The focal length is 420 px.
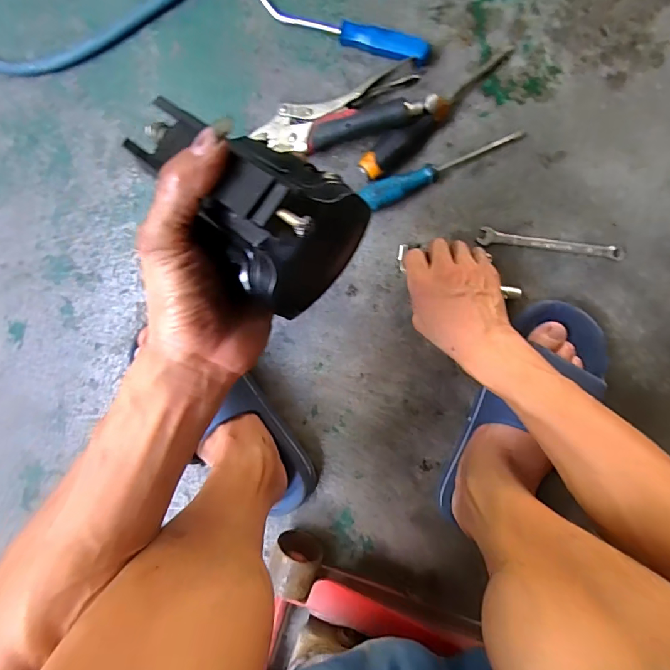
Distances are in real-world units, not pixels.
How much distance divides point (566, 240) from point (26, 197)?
0.672 meters

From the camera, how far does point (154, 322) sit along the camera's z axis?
0.747ft

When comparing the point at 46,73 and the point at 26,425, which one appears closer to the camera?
the point at 46,73

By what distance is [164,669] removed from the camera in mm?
184

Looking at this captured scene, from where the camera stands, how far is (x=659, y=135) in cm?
43.9

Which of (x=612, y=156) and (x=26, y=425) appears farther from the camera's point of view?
(x=26, y=425)

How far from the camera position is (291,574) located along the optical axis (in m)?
0.483

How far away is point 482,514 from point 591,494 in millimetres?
97

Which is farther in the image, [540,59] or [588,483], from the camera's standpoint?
[540,59]

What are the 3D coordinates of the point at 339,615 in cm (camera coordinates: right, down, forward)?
(0.5, 33.0, 49.3)

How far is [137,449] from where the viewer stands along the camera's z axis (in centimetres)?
23.9

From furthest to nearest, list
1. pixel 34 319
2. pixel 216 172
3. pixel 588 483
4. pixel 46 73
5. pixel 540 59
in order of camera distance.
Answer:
pixel 34 319 → pixel 46 73 → pixel 540 59 → pixel 588 483 → pixel 216 172

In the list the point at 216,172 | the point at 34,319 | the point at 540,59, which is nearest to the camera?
the point at 216,172

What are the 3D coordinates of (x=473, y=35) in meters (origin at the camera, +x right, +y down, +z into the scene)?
(0.148, -0.320, 0.447)

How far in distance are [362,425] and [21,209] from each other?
527 mm

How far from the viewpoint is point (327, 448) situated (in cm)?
52.5

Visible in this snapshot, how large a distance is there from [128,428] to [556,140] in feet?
1.624

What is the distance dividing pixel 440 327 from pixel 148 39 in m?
0.471

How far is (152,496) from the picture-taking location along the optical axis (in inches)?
9.95

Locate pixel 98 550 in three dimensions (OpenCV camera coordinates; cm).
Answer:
(-13.3, 12.1, 23.6)

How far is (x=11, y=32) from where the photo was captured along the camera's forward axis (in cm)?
51.5

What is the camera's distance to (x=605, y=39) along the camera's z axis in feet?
1.422

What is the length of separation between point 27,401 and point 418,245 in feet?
1.864
